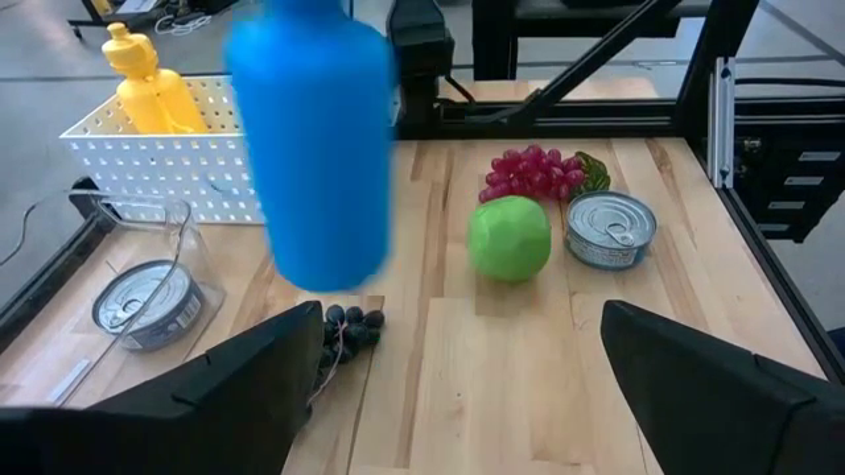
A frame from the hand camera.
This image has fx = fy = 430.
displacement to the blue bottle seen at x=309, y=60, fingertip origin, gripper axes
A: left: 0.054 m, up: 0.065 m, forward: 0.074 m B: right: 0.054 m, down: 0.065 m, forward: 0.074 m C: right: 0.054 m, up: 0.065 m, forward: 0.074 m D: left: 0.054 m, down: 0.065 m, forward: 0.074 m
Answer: A
